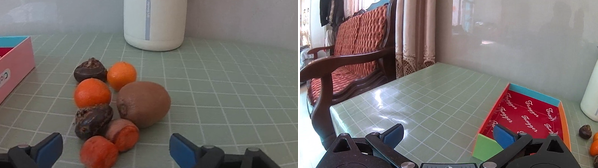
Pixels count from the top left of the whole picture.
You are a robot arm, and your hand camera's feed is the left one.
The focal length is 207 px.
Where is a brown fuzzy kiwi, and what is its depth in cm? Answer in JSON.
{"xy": [143, 103], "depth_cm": 19.7}
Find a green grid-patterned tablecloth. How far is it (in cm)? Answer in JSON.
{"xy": [233, 93], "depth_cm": 27.0}
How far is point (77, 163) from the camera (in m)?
0.180
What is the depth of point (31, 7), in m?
0.498
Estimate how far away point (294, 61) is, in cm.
36.6
